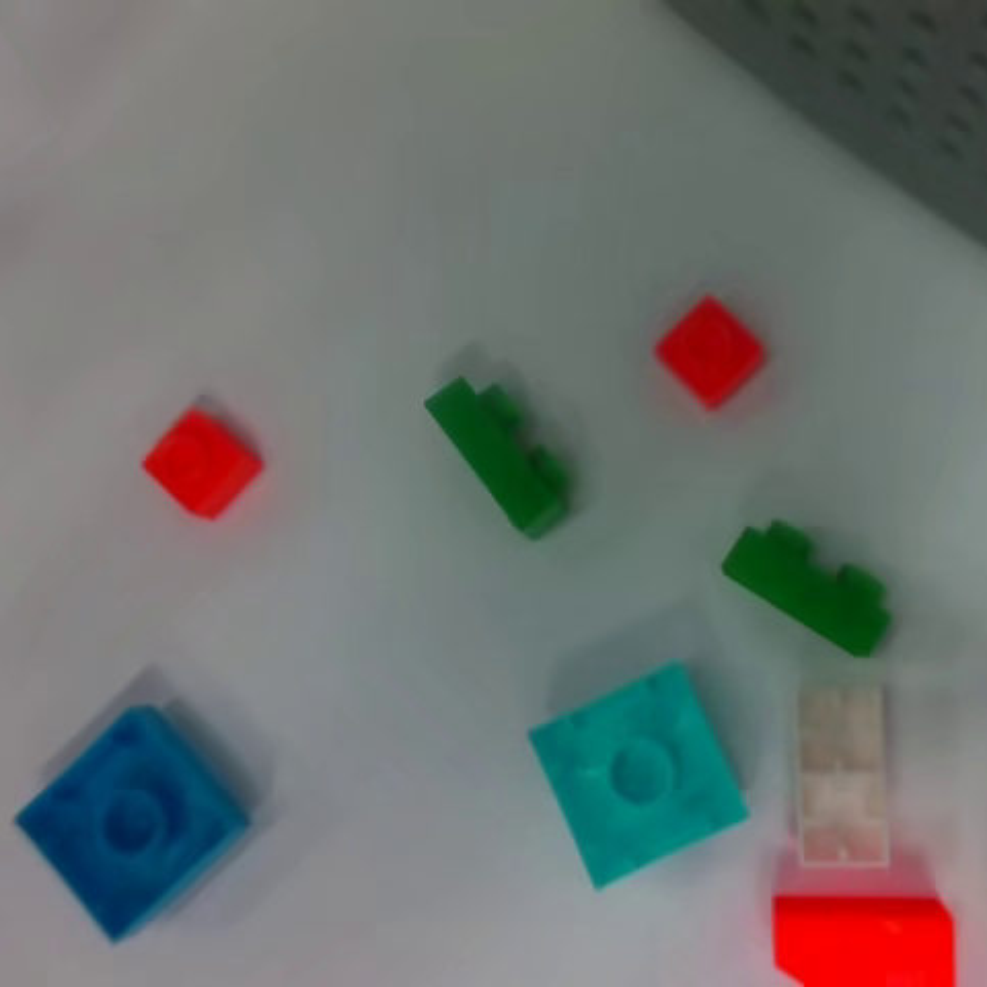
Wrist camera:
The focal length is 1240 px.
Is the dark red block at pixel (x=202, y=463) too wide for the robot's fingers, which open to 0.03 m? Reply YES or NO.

NO

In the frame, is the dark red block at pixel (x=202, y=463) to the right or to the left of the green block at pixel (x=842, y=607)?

Left

